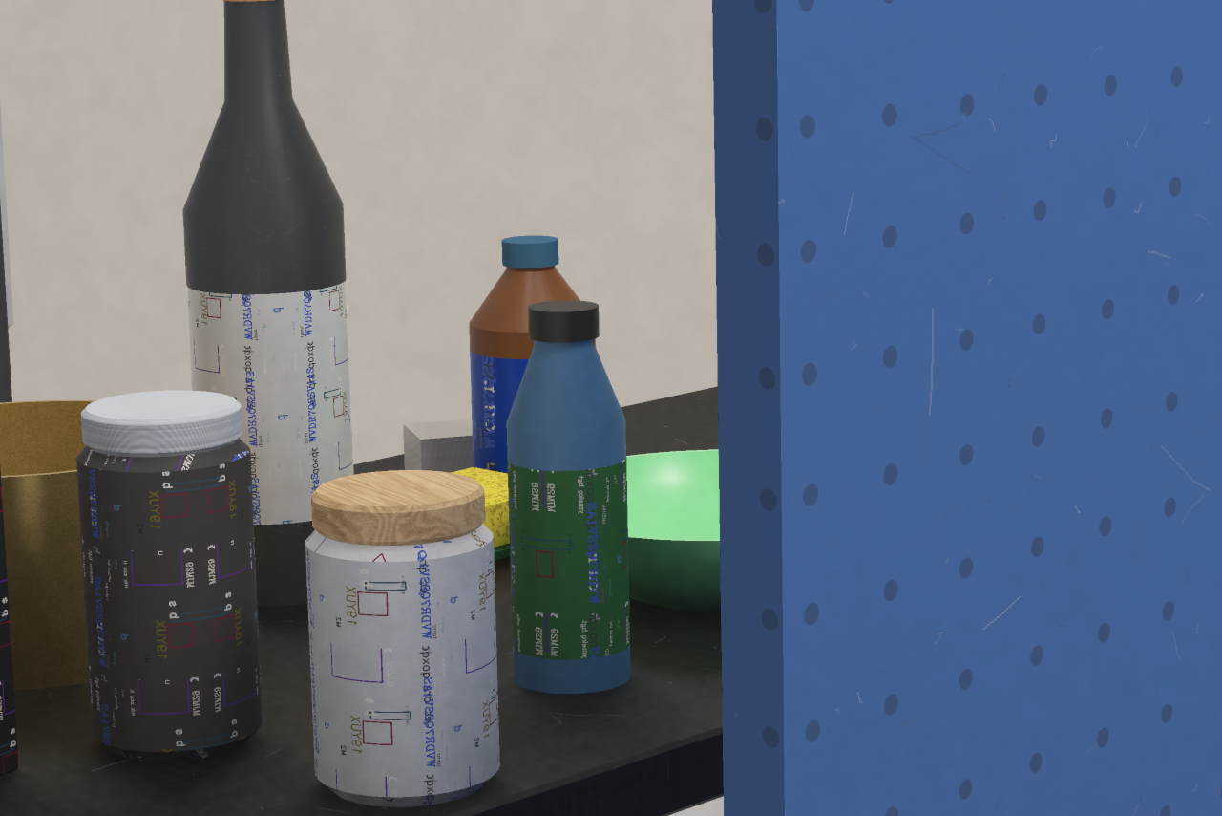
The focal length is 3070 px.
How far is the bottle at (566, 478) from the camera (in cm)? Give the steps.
Physical span ≈ 16.7 cm
Opposite edges: (562, 300), (573, 693)
Apparent span = √((573 − 562)² + (693 − 300)²) = 393 px
Depth = focal length × physical span ÷ apparent span = 3070 × 16.7 ÷ 393 = 130.5 cm
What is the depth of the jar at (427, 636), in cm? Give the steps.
Physical span ≈ 7.1 cm
Opposite edges: (309, 642), (495, 634)
Apparent span = √((495 − 309)² + (642 − 634)²) = 186 px
Depth = focal length × physical span ÷ apparent span = 3070 × 7.1 ÷ 186 = 117.2 cm
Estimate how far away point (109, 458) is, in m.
1.205
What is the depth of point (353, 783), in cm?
116.2
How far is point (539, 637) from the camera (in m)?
1.305
